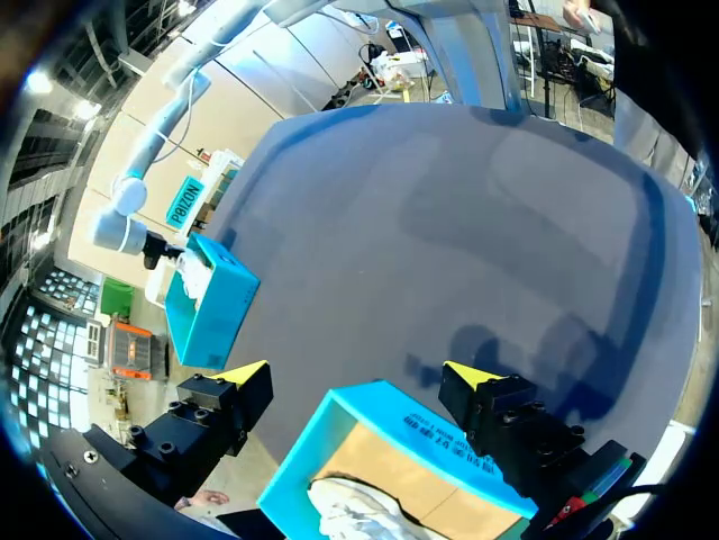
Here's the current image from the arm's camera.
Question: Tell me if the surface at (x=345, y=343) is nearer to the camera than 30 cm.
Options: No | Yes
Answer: No

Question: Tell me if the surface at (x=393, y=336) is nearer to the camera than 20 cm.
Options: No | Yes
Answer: No

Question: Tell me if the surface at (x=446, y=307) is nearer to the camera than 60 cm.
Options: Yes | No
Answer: Yes

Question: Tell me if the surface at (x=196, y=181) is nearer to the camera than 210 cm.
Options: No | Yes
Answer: Yes

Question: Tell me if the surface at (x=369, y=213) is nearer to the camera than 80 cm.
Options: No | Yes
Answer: Yes

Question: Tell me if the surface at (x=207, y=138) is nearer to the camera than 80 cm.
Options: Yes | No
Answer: No

